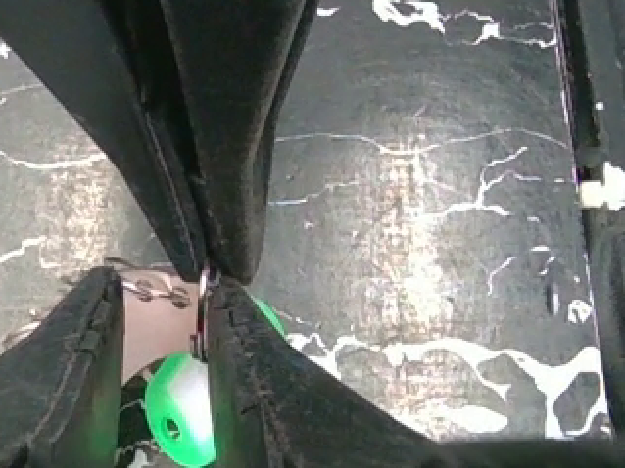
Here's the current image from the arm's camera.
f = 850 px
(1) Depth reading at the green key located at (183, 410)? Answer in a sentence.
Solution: The distance between the lens and the green key located at (183, 410) is 181 mm.
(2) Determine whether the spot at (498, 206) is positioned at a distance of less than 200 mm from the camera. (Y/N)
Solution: N
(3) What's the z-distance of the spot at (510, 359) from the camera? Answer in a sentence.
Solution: The spot at (510, 359) has a depth from the camera of 246 mm.
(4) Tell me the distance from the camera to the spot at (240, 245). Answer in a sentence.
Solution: The range from the camera to the spot at (240, 245) is 138 mm.
